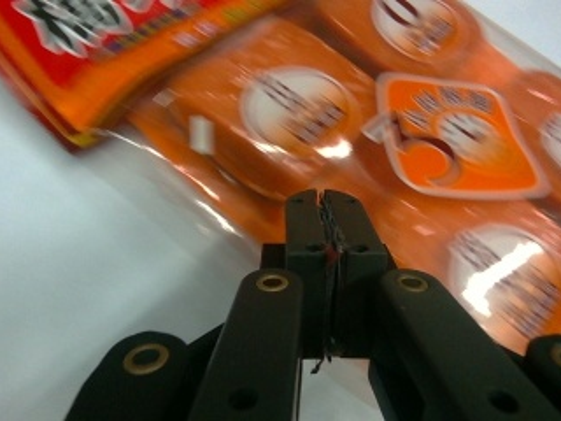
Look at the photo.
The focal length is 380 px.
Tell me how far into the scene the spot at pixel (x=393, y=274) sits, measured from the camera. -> ~72 mm.
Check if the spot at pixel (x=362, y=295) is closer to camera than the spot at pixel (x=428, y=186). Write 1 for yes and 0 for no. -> 1
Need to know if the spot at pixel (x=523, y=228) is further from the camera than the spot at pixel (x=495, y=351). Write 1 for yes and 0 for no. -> 1
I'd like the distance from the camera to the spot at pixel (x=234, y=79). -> ~118 mm.
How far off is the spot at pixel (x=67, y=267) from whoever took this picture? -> ~113 mm.
